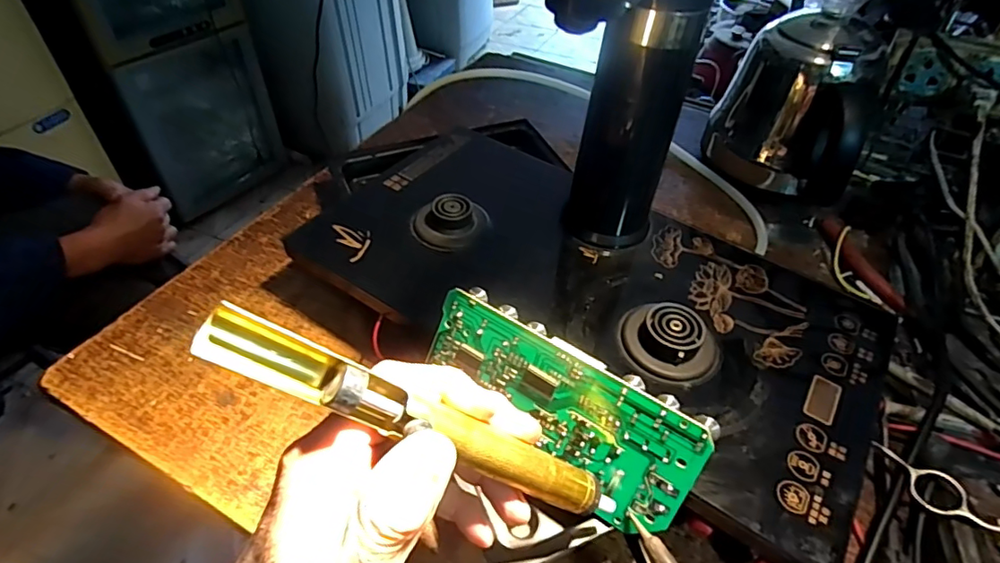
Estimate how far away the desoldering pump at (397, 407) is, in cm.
21.3
